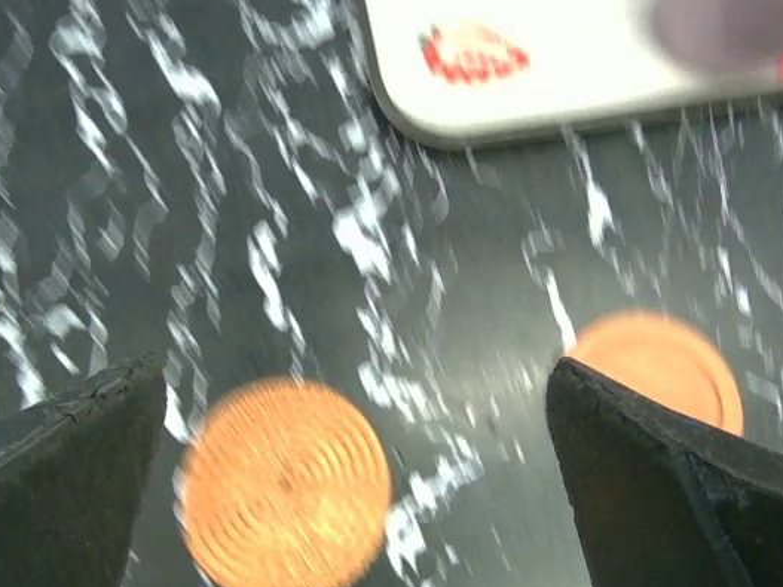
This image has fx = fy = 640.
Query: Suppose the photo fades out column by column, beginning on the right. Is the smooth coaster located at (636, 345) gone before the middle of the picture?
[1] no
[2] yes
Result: 2
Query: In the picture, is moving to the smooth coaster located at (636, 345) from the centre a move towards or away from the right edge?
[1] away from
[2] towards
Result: 2
